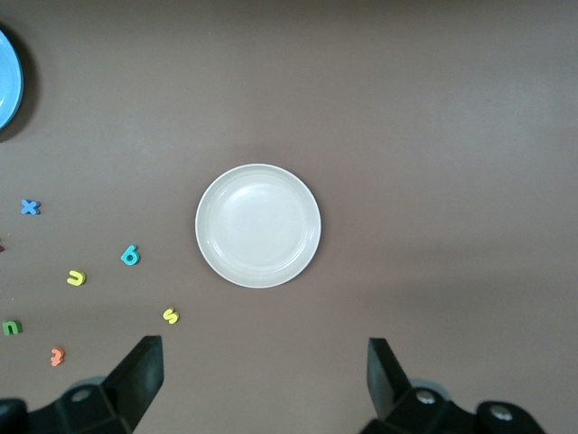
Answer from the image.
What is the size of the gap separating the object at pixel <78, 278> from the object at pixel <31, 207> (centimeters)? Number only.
10.7

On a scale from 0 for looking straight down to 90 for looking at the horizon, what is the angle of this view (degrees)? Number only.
6

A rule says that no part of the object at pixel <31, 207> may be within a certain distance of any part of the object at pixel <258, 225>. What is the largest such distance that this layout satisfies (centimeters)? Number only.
26.8

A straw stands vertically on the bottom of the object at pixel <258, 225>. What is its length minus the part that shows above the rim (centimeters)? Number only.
1.7

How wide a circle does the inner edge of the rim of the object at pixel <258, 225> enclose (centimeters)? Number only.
18.7

